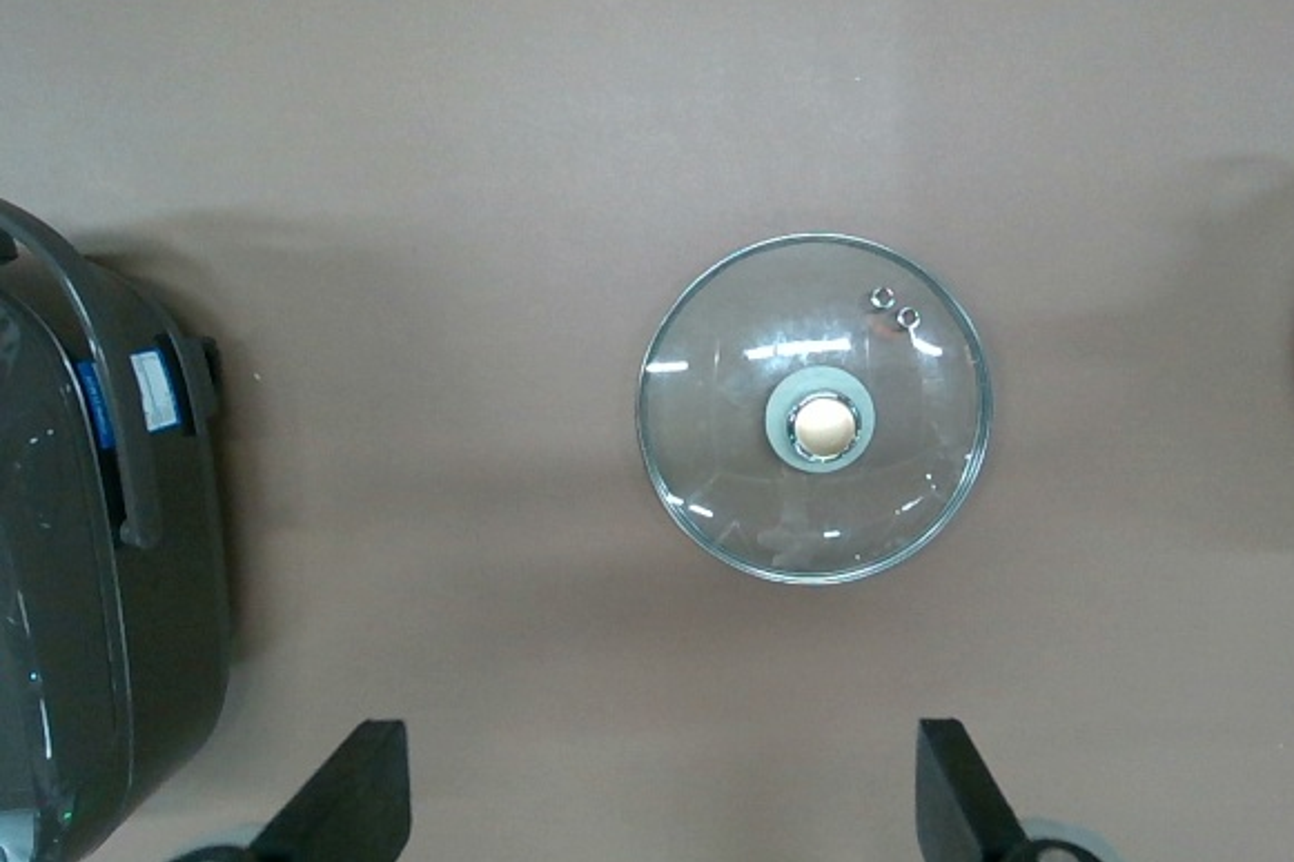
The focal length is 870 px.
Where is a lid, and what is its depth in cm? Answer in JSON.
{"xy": [814, 386], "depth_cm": 55.3}
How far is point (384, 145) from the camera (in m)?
0.56
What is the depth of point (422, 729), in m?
0.63
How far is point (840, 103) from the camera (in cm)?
55.6
